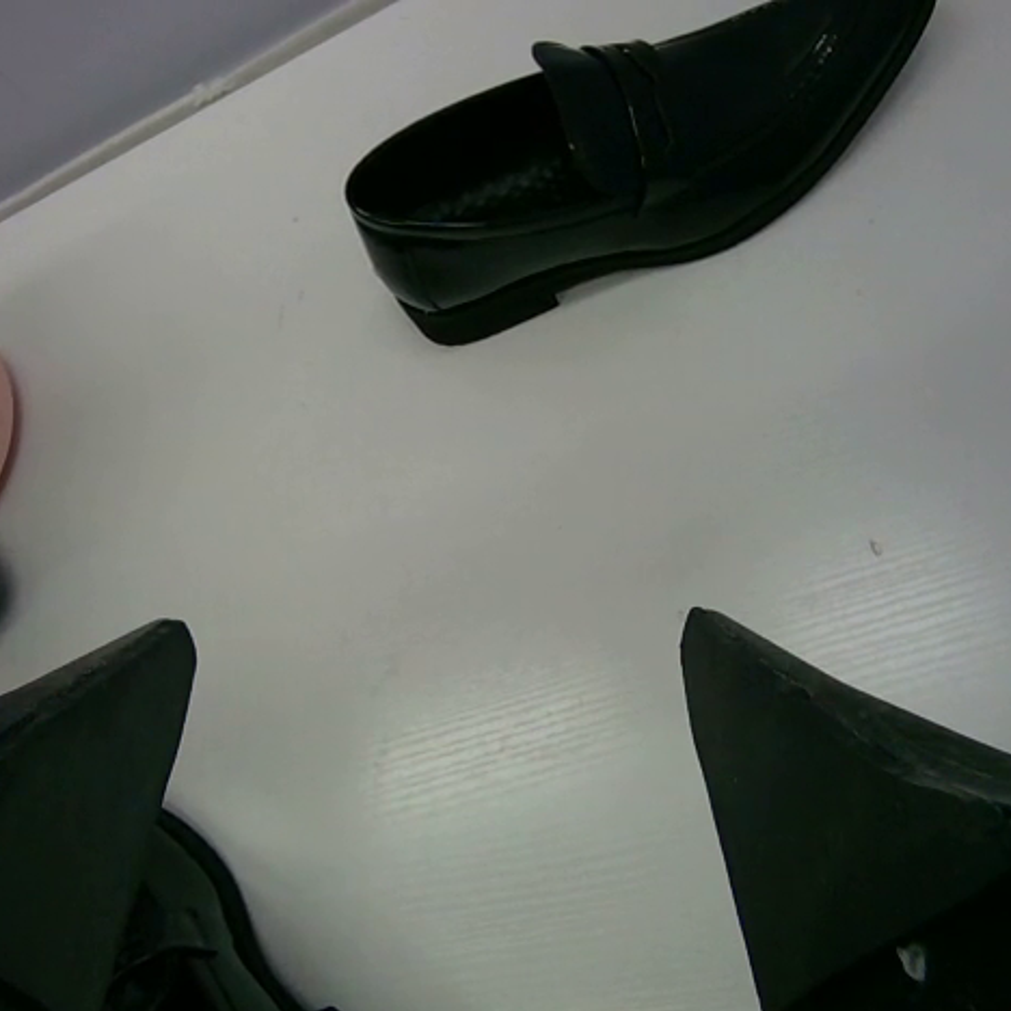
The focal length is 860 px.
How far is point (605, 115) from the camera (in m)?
0.381
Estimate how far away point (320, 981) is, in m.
0.421
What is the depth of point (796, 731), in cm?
9.9
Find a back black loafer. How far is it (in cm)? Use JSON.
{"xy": [629, 156], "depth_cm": 38.7}
